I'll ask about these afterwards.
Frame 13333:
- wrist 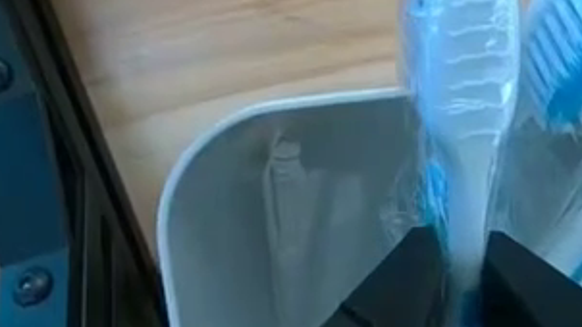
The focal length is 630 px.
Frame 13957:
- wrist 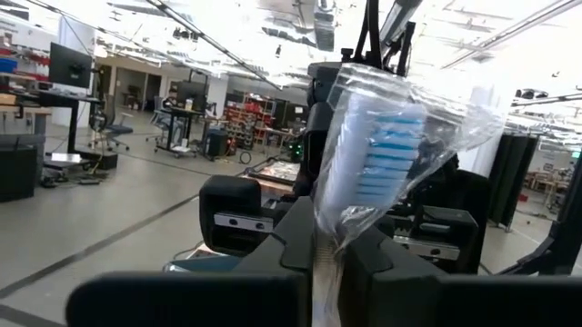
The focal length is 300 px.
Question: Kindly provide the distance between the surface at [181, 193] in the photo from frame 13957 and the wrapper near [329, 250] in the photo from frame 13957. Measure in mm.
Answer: 4198mm.

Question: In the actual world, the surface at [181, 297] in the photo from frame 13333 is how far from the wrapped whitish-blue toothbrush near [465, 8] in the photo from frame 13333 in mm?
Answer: 78mm.

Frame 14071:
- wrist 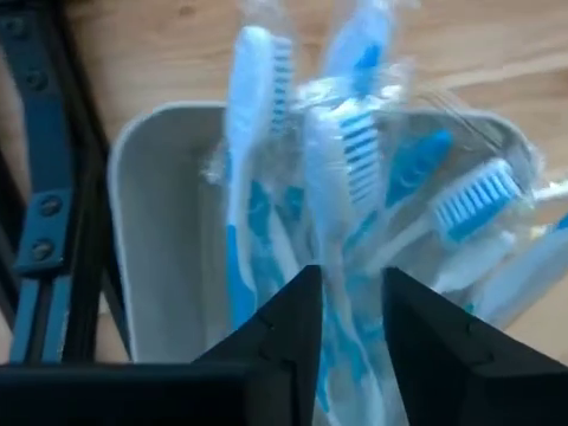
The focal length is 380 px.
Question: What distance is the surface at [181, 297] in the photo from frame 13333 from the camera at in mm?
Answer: 127mm.

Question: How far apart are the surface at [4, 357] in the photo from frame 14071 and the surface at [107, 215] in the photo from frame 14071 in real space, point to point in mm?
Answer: 140mm.

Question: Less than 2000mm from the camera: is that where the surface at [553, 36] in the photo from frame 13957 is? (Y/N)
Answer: N.

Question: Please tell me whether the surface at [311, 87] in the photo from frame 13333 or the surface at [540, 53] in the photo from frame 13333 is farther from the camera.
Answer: The surface at [311, 87] in the photo from frame 13333.

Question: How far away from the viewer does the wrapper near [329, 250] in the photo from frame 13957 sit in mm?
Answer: 87mm.

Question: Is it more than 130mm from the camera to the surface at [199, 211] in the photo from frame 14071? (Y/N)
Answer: Y.

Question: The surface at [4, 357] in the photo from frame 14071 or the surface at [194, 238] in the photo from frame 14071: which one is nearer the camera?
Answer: The surface at [194, 238] in the photo from frame 14071.

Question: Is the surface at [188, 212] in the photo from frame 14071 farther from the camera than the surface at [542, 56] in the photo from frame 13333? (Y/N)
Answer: Y.

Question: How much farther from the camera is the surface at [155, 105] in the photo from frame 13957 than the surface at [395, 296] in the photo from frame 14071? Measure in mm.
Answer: 5443mm.

